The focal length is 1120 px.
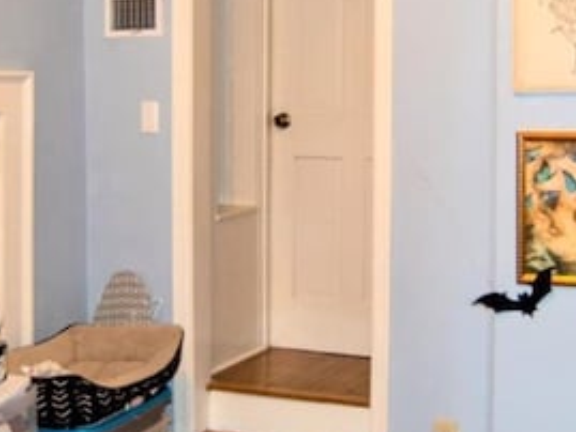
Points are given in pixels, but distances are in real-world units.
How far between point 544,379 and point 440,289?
44 centimetres

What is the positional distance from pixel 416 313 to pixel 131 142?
1.13m

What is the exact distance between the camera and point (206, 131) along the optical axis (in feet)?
12.4

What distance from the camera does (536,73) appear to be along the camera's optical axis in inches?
120

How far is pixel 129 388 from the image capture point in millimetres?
3280

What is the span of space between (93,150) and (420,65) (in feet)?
3.92

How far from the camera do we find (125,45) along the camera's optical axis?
3.76 m

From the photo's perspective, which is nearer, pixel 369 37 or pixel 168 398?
pixel 168 398

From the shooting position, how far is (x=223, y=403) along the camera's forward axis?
152 inches

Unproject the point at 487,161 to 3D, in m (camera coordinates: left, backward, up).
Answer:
(-0.59, -3.29, 0.16)

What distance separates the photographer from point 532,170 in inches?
121

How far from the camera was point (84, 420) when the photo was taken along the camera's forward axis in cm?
316

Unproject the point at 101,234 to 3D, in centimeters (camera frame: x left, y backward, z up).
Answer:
(63, -387, -6)

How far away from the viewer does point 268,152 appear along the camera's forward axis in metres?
4.46

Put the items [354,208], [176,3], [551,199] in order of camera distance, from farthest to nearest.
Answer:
[354,208]
[176,3]
[551,199]

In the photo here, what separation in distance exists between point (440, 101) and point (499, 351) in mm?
762

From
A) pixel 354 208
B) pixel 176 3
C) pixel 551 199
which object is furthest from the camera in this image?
pixel 354 208

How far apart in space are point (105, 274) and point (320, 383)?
32.8 inches

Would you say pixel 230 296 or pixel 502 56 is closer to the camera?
pixel 502 56

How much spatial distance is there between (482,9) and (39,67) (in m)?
1.42

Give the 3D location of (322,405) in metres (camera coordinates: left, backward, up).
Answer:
(-0.11, -3.71, -0.62)

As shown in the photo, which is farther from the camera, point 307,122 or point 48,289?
point 307,122

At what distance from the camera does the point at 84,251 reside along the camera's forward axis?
12.7ft
